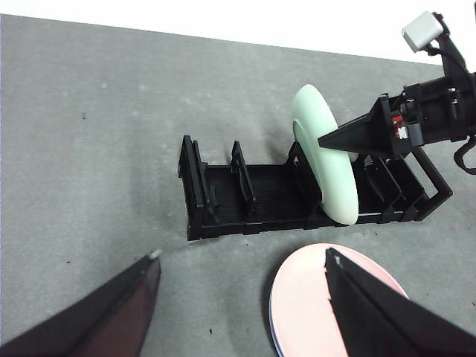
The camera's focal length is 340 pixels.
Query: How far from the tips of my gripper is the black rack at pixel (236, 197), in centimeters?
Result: Something like 38.1 centimeters.
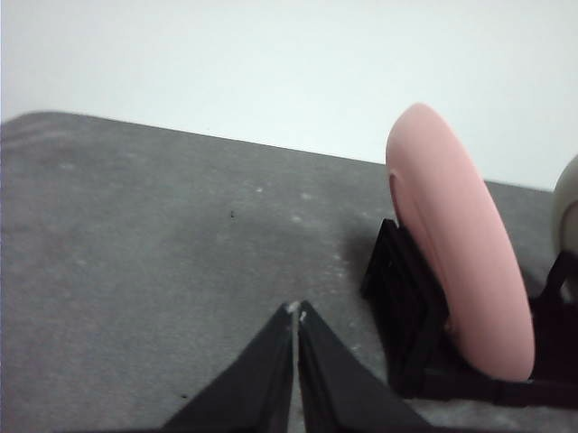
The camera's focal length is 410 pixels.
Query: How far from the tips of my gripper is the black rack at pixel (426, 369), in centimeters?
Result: Something like 19.5 centimeters.
